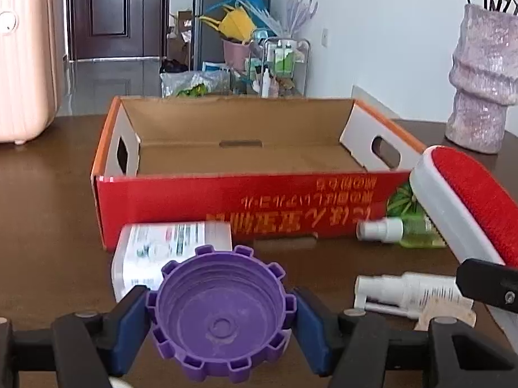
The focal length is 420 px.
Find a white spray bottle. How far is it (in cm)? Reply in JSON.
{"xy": [409, 290], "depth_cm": 28.3}
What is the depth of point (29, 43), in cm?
46.5
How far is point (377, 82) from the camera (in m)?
1.41
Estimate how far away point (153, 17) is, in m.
4.39
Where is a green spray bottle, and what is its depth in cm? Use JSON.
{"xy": [404, 231], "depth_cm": 35.7}
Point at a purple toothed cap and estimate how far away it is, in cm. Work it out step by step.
Position in the image: (222, 315)
Opposite edges: (152, 316), (294, 314)
Size in the image = sqrt((294 - 152)**2 + (316 - 314)**2) = 142 px
True size ~ 4.6 cm
Depth = focal length * true size / size in the image = 420 * 4.6 / 142 = 13.6 cm
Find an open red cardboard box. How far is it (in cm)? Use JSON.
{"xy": [253, 206], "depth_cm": 34.4}
